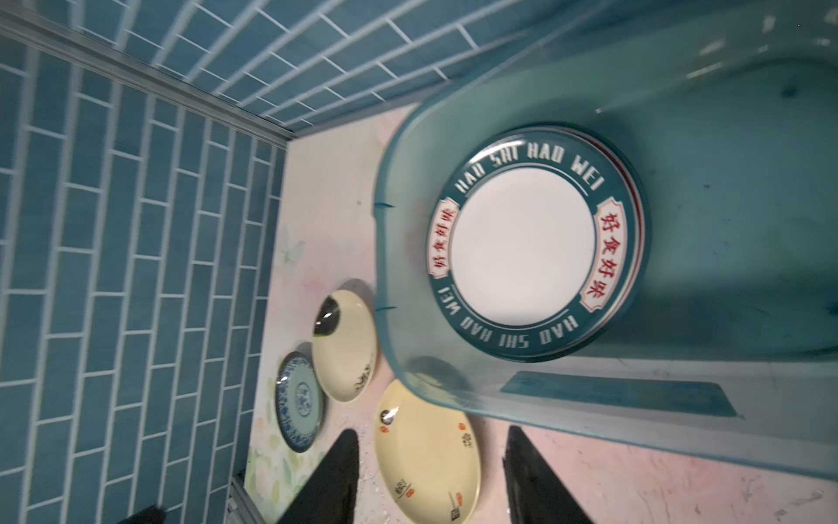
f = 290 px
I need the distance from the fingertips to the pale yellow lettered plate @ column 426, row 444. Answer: 0.274 meters
